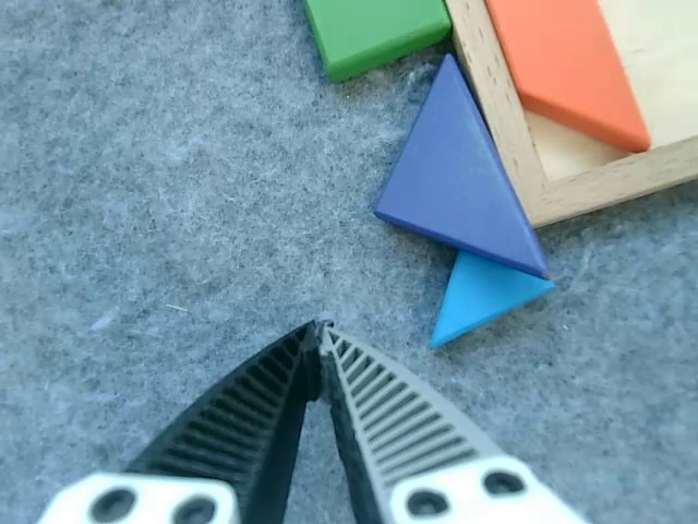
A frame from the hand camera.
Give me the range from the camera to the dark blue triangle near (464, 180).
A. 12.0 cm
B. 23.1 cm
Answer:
A
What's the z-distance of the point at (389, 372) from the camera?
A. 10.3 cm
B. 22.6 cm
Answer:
A
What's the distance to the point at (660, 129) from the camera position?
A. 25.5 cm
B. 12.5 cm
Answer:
B
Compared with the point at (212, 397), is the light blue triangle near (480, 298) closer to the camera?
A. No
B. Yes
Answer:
A
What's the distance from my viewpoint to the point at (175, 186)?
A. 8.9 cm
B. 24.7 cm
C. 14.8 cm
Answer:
C
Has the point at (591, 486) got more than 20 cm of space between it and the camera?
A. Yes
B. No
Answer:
B
